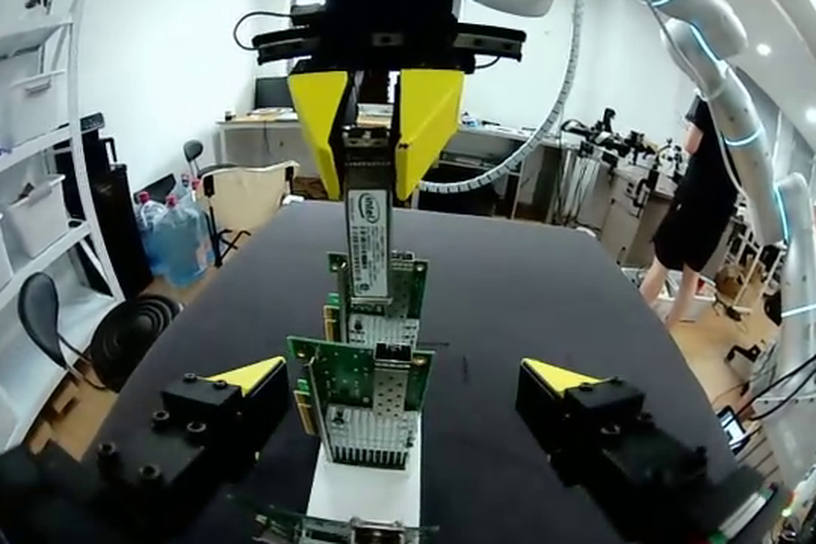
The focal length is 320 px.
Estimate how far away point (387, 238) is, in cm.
9.6
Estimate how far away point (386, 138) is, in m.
0.083
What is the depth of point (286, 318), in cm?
35.1
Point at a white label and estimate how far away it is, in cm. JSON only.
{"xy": [367, 203], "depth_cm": 9.0}
